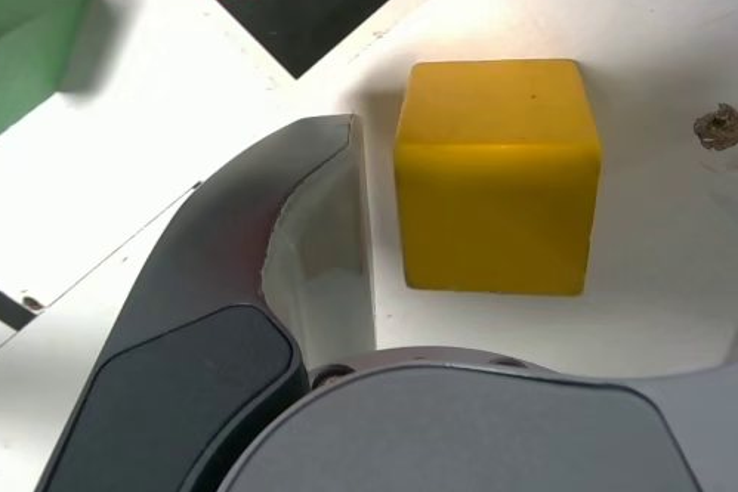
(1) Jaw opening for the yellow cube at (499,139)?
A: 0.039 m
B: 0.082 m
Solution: A
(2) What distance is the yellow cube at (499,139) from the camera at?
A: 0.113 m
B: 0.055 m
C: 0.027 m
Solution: A
